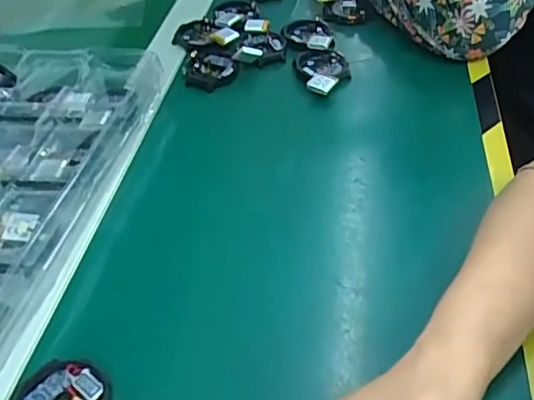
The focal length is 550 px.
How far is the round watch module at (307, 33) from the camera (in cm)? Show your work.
Endpoints: (281, 33), (332, 34)
Actual size ≈ 5.1 cm
Size in the image = √((332 − 281)² + (34 − 33)²) = 51 px
Depth = focal length × actual size ÷ size in the image = 550 × 5.1 ÷ 51 = 55.0 cm
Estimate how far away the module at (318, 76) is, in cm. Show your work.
Endpoints: (295, 70), (350, 71)
Actual size ≈ 5.2 cm
Size in the image = √((350 − 295)² + (71 − 70)²) = 55 px
Depth = focal length × actual size ÷ size in the image = 550 × 5.2 ÷ 55 = 52.0 cm
